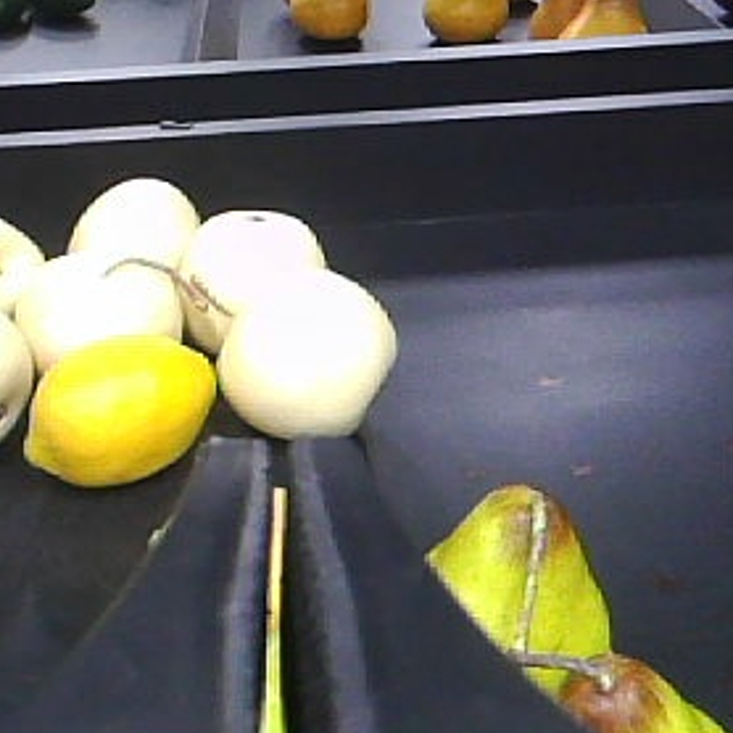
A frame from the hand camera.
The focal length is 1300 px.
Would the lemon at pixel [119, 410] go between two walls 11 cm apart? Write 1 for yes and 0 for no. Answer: 1
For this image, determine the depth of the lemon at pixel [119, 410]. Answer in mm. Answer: 577 mm from the camera.
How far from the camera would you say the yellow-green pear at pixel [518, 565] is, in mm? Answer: Looks like 427 mm.
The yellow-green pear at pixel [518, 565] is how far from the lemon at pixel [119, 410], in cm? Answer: Straight line: 21.2 cm.
